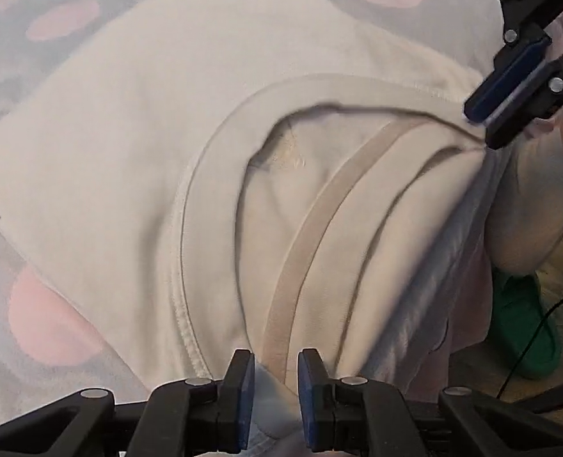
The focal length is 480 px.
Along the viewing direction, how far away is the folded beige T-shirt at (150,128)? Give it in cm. 21.9 cm
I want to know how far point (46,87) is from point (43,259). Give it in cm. 11.5 cm
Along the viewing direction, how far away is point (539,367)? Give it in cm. 63.0 cm
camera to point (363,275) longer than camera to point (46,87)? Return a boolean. False
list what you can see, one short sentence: A cream garment, a grey cloth with pink spots, black gripper parts, a green item and a thin dark cable.
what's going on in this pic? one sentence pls A light cream garment with a wide ribbed band at its opening lies on a grey surface with pink spots, with black gripper parts at the edges of the view.
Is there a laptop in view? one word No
